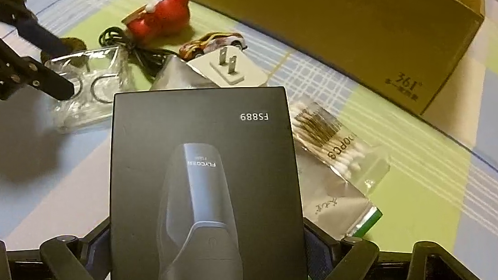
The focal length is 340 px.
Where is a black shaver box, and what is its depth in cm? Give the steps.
Pixel: (204, 185)
Endpoints: (110, 205), (300, 203)
Size in pixels = √((300 - 110)² + (205 - 203)²) = 190 px
Real size ≈ 7.0 cm
Depth = focal length × real size / size in pixels = 340 × 7.0 / 190 = 12.5 cm
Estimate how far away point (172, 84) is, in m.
0.241
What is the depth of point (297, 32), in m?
0.324
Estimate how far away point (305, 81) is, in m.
0.317
